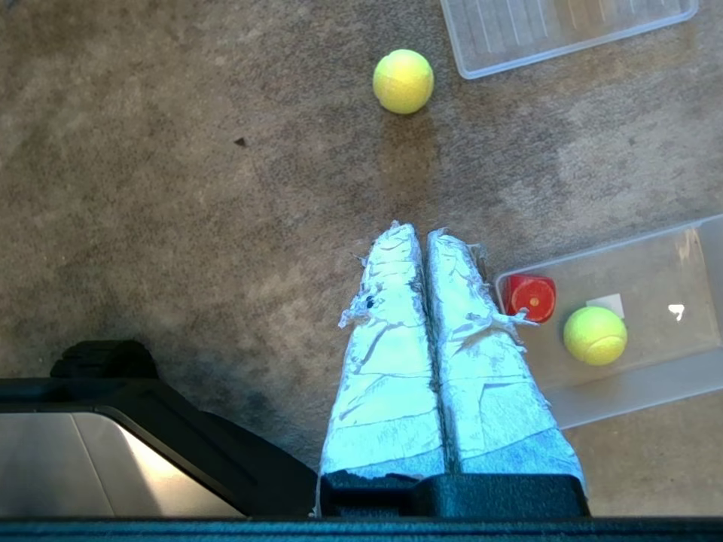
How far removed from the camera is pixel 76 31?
58.7cm

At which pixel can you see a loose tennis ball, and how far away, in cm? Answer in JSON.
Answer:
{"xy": [404, 80], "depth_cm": 50.2}

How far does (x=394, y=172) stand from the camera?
570 millimetres

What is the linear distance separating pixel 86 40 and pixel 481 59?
46.5cm

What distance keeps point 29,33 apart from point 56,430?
49.2 cm

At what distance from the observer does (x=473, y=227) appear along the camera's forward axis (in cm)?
56.8

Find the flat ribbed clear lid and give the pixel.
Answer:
(491,30)

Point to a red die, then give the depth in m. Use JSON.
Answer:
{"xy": [530, 296], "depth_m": 0.512}

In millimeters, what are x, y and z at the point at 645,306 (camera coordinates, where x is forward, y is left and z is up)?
(560, -336, -41)

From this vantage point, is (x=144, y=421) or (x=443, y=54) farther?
(x=443, y=54)

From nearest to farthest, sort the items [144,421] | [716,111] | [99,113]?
[144,421] → [716,111] → [99,113]

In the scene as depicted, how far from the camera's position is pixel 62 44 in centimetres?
59.0

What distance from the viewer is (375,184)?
0.573 meters

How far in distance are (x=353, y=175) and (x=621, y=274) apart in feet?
1.101

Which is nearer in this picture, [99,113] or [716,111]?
[716,111]

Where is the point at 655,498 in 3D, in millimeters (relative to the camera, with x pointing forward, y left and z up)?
(581, -363, -281)

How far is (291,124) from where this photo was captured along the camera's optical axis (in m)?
0.576

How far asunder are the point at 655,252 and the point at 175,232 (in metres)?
0.572

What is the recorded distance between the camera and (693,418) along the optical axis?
568 millimetres

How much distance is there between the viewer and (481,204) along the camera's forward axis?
56.4cm
